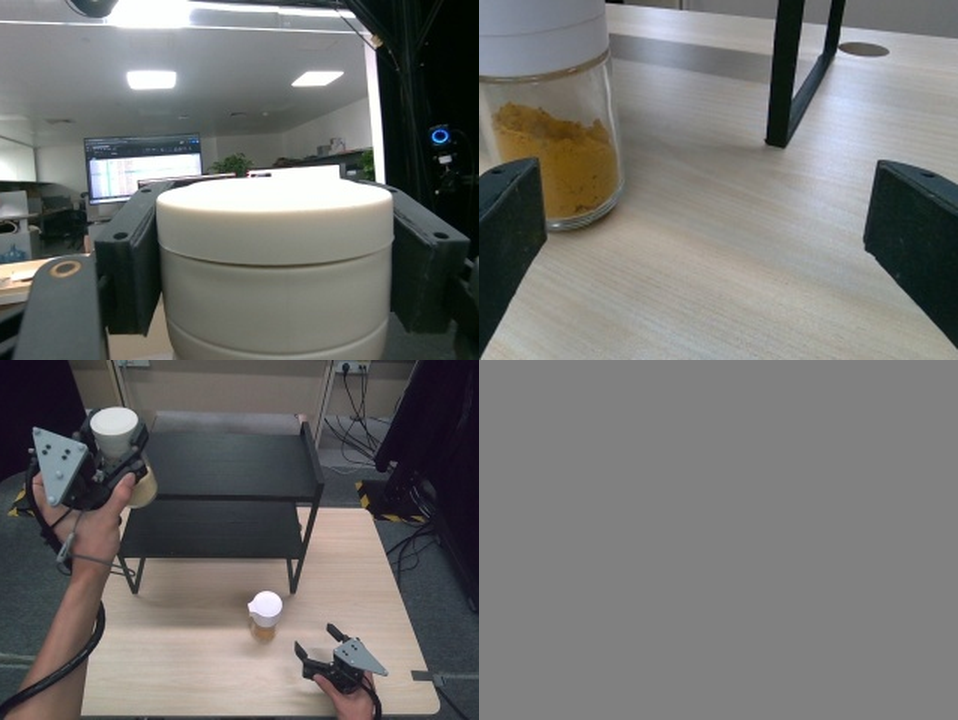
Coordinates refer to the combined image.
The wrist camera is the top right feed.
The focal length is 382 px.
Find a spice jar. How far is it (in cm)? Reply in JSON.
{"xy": [537, 88], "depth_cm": 16.1}
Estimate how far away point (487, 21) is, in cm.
14.6
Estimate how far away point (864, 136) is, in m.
0.276
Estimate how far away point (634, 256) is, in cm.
18.5
